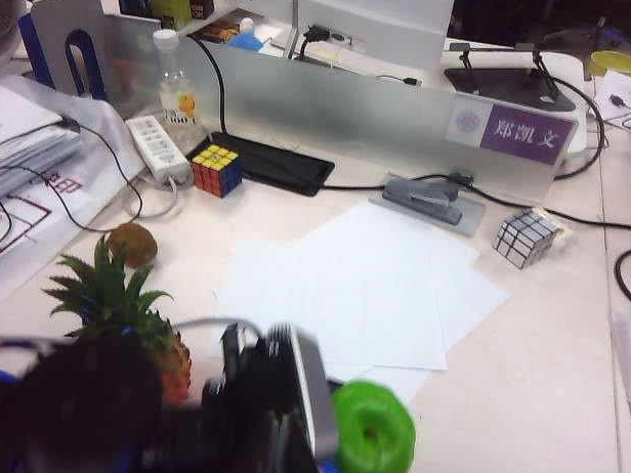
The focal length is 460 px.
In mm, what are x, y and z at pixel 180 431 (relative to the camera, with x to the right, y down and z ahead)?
(-81, 118, 283)

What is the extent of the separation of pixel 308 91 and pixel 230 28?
1.668 feet

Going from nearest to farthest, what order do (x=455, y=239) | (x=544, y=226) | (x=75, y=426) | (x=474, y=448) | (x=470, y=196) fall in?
(x=75, y=426) < (x=474, y=448) < (x=544, y=226) < (x=455, y=239) < (x=470, y=196)

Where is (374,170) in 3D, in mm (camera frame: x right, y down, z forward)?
(111, -124, 875)

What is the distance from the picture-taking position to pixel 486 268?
0.70 metres

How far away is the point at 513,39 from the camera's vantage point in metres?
1.64

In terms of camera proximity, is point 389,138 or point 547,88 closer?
point 389,138

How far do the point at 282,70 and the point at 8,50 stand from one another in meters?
0.61

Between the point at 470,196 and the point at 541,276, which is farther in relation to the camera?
the point at 470,196

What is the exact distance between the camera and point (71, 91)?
35.65 inches

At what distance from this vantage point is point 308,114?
0.89m

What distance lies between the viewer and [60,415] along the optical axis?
0.22 m

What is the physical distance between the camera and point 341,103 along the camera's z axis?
2.775 ft

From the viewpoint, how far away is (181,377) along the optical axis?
490mm

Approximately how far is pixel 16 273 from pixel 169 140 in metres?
0.33

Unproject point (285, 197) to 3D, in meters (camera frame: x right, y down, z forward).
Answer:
(-0.052, -0.068, 0.807)

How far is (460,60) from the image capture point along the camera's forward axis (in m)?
1.07

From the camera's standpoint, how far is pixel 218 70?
0.85 metres

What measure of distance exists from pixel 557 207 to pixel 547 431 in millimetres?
426

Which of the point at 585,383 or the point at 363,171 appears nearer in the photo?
the point at 585,383

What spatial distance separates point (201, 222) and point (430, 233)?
371 mm

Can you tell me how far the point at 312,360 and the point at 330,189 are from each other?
0.58m

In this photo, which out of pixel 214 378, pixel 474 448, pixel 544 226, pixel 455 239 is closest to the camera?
pixel 474 448
